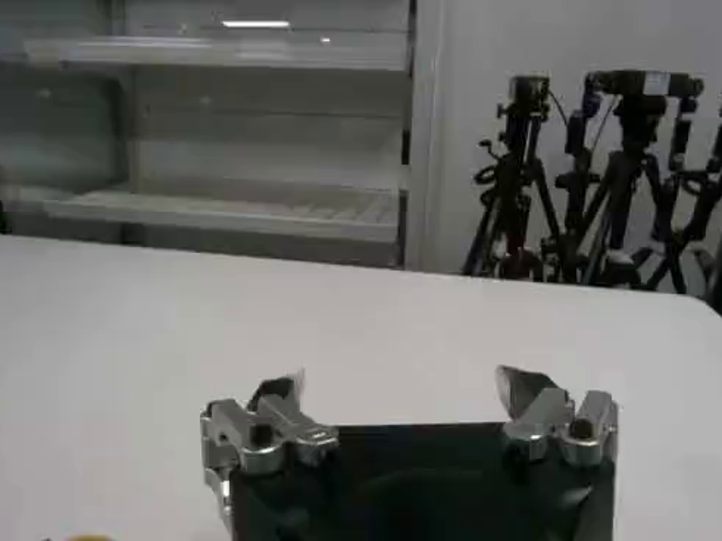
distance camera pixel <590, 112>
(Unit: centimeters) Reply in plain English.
In camera coordinates, pixel <590, 112> has a depth of 104.5 cm.
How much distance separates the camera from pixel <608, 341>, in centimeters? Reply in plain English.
Measured from the camera, pixel <608, 341> is 46.5 cm away.
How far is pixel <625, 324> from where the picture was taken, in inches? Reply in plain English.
Pixel <625, 324> appears at a camera distance of 19.9 in.
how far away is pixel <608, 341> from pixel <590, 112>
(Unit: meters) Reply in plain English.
The distance separating pixel <590, 112> and pixel <608, 341> is roughly 0.762 m.
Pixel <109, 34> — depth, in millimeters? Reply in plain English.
Pixel <109, 34> has a depth from the camera of 1451 mm.
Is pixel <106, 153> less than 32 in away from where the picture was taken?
No.
